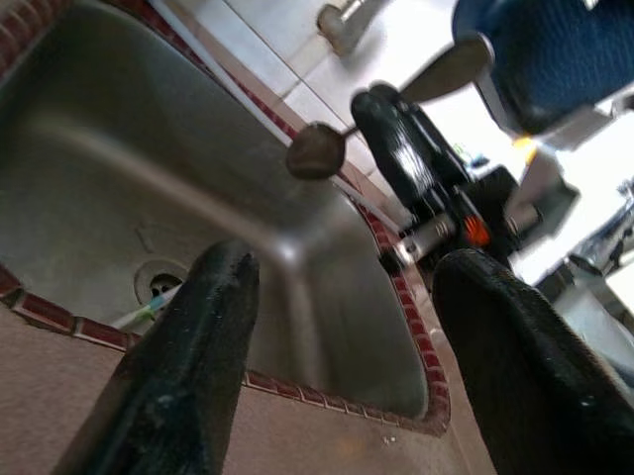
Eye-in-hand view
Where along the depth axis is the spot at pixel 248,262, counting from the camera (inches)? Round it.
The depth is 4 inches.

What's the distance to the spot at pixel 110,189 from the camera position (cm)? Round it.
I'd say 41 centimetres.

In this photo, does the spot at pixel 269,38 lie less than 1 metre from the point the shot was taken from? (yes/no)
Yes

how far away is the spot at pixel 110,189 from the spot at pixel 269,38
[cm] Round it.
They're about 26 centimetres apart.

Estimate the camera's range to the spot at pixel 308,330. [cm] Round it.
Roughly 52 centimetres.

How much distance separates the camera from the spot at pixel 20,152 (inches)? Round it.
That's 13 inches.

